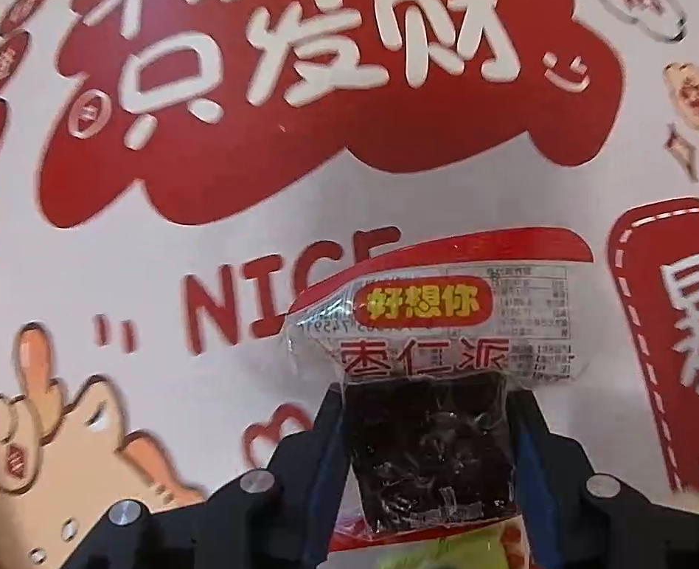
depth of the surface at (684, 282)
168 mm

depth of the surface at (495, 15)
209 mm

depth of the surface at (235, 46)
208 mm

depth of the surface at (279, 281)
176 mm

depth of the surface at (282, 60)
204 mm

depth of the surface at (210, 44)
209 mm

